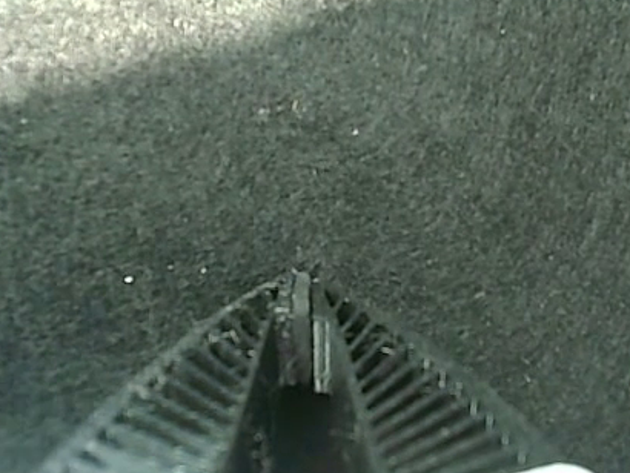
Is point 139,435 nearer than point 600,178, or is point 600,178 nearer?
point 139,435

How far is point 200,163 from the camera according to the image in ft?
0.434

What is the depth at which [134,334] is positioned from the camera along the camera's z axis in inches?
5.37

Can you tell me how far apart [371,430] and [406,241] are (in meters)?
0.049

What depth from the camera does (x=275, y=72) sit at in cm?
13.0

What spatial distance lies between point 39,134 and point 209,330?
0.052 metres

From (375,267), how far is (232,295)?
0.092ft

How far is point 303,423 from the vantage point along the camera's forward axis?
0.134 meters

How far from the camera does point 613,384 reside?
0.460 ft

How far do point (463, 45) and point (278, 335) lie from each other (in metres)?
0.064

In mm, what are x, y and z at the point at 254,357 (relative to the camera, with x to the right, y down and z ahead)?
(-9, 18, 107)

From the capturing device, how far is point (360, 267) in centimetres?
13.6

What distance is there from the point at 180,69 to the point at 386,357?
0.065 meters

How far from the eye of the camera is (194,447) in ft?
0.296

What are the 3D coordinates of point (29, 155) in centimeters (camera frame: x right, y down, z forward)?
(-5.2, -1.5, 13.1)

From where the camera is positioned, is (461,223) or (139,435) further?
(461,223)

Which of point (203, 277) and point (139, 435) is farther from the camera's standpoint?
point (203, 277)

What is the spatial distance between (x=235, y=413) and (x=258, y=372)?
0.012 metres

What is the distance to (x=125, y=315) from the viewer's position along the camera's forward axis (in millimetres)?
136

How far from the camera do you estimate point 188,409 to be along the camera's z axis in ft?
0.317

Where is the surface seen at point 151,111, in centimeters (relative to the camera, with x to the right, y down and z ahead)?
(-3.1, -2.3, 13.0)
